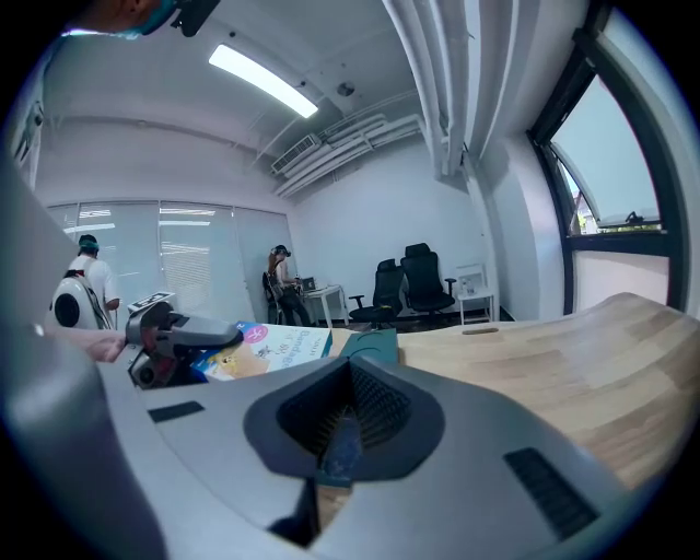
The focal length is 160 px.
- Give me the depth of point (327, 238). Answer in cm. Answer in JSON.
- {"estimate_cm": 298.4}
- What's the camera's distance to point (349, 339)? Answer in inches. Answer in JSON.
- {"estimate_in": 19.5}
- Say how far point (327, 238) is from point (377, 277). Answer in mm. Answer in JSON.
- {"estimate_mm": 1214}
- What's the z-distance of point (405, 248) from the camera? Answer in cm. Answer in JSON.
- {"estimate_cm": 237.3}
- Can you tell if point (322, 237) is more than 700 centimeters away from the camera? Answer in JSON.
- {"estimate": false}
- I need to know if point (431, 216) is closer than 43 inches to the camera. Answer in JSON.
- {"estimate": false}
